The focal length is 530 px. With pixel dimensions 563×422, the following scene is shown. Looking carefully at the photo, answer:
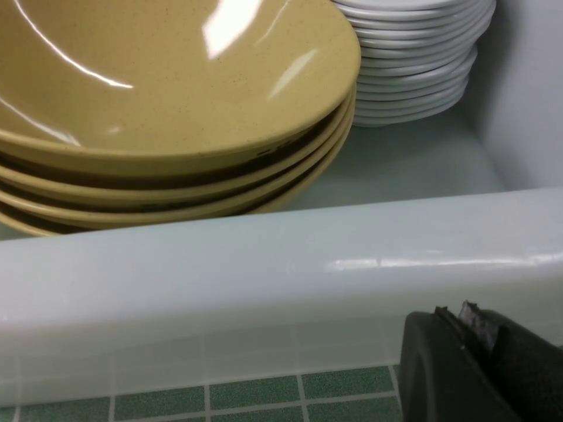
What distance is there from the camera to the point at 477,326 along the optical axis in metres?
0.107

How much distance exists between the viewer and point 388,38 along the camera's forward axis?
313mm

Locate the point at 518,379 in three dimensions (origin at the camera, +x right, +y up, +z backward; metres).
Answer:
(0.040, -0.028, -0.092)

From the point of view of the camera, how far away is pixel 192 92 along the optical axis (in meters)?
0.345

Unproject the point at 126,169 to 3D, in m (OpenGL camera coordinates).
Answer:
(-0.058, 0.016, -0.196)

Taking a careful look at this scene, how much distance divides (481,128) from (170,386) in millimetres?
272

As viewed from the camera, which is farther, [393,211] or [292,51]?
[292,51]

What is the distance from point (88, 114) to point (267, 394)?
0.204 meters

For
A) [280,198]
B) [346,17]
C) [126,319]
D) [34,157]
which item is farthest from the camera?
[346,17]

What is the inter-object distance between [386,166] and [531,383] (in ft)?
0.954

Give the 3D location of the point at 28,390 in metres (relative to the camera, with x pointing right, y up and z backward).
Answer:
(-0.119, -0.084, -0.242)

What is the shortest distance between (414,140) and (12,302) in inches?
12.24

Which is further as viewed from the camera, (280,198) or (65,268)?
(280,198)

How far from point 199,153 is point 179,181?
20 millimetres

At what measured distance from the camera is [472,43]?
34.6cm

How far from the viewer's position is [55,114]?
0.320 metres

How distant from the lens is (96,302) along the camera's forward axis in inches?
5.56

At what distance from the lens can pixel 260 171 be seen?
221mm

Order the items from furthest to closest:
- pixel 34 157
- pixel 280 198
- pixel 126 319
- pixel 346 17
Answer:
pixel 346 17
pixel 280 198
pixel 34 157
pixel 126 319

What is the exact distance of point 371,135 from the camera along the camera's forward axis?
394 mm

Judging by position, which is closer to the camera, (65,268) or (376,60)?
(65,268)

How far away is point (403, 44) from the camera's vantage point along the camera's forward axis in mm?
314

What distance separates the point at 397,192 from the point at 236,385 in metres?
0.168
